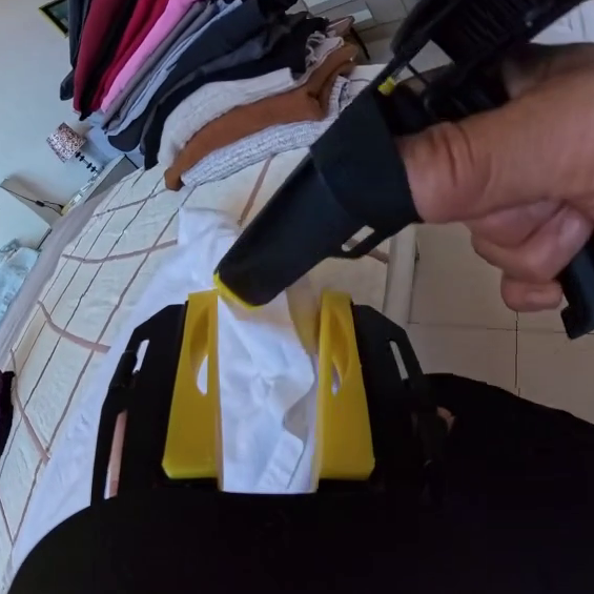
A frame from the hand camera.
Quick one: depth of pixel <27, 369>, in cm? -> 48.1 cm
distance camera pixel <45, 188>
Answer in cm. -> 161.1 cm
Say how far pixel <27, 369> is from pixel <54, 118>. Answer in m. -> 2.294 m
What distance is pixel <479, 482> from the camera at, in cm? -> 15.2 cm
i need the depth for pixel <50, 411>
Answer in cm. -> 34.0 cm
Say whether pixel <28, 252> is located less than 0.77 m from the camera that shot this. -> no
